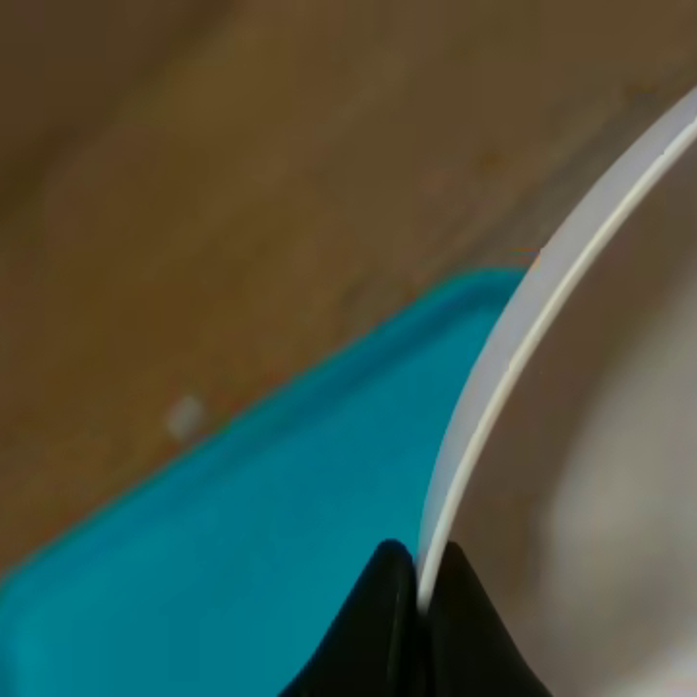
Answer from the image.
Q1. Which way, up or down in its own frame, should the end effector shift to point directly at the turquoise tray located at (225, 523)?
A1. Move down.

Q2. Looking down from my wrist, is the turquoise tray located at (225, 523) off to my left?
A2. Yes

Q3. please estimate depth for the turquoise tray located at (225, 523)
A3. The depth is 34.5 cm.

